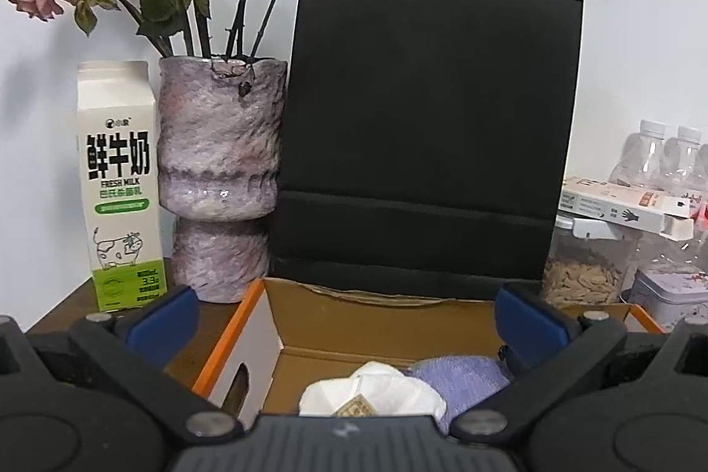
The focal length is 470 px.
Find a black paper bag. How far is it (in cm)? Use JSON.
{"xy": [428, 117], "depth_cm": 39.4}
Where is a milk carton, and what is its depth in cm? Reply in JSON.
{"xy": [117, 109], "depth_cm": 36.6}
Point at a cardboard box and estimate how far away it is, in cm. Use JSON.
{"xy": [289, 336], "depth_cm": 37.3}
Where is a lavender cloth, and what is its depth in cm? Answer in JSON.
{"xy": [462, 379], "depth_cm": 26.7}
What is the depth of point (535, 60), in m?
0.369
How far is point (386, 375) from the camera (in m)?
0.258
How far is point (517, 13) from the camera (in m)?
0.364
